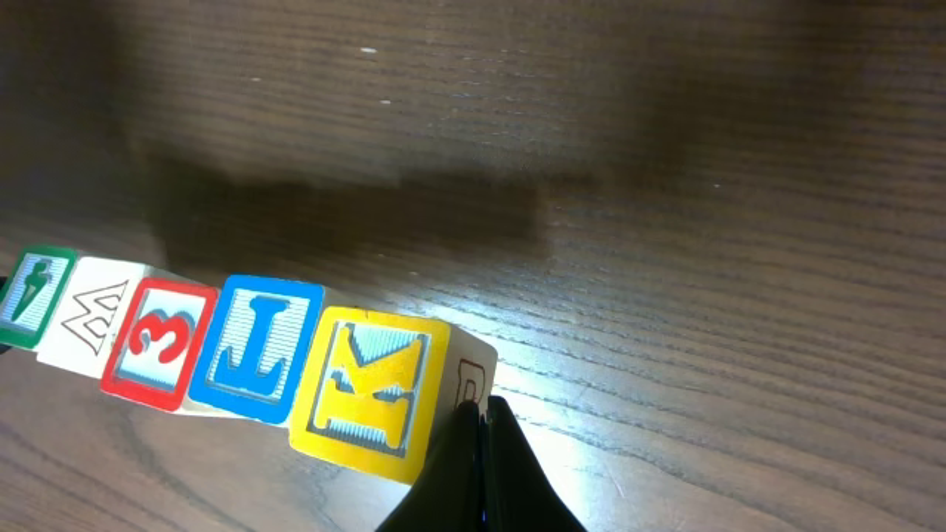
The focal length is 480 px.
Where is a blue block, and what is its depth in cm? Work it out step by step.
Location: (252, 362)
Edge pixels: (235, 413), (276, 279)
Apparent size = √((276 - 235)² + (413 - 279)²) = 140 px
Physical size ≈ 2.9 cm
Depth = focal length · physical size / apparent size = 480 · 2.9 / 140 = 9.9 cm
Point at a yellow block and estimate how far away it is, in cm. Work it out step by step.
Location: (370, 389)
Edge pixels: (350, 467), (388, 314)
Apparent size = √((388 - 350)² + (467 - 314)²) = 158 px
Physical size ≈ 2.8 cm
Depth = focal length · physical size / apparent size = 480 · 2.8 / 158 = 8.5 cm
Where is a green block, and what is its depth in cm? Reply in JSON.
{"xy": [34, 287], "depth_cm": 13.3}
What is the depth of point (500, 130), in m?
0.15
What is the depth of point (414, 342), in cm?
8.7
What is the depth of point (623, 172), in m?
0.14
